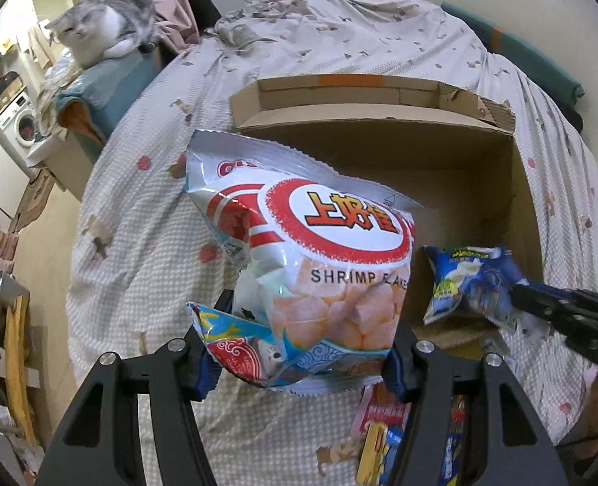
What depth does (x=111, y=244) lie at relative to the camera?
277 mm

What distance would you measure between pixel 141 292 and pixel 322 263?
28.0 centimetres

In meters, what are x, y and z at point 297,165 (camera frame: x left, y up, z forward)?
(0.000, 0.030, 0.095)

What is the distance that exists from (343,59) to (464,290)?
60.8cm

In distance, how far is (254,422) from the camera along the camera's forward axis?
18.9 cm

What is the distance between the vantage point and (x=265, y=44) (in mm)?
554

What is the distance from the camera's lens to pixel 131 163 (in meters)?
0.300

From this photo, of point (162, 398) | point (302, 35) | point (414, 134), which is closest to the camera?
point (162, 398)

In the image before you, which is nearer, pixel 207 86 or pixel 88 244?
pixel 88 244

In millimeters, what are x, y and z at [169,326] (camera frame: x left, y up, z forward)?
(142, -93, 238)

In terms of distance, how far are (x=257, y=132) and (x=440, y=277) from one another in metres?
0.195

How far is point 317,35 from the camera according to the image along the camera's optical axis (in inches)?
24.43

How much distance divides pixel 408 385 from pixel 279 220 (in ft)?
0.214

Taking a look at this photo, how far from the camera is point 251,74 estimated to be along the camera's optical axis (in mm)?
468

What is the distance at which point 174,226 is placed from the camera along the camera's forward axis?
0.293m

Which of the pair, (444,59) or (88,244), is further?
(444,59)

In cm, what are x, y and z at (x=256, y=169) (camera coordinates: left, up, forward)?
(1.5, 2.6, 8.7)

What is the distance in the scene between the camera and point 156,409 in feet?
0.151

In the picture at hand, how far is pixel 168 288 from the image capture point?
0.258 meters

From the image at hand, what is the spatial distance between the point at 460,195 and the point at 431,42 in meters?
0.724

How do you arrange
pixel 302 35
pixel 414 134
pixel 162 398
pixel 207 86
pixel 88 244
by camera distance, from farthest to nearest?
pixel 302 35 → pixel 207 86 → pixel 88 244 → pixel 414 134 → pixel 162 398

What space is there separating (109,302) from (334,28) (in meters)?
0.981

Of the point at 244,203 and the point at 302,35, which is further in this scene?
the point at 302,35
